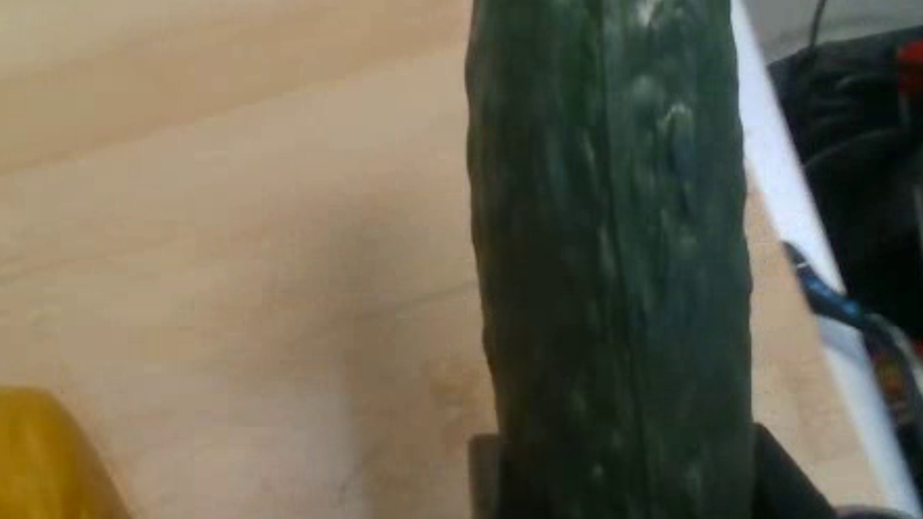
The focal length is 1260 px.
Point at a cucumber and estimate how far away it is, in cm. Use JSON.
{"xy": [608, 145], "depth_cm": 14.1}
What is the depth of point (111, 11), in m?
0.322
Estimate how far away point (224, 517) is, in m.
0.293
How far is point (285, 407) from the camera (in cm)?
29.9
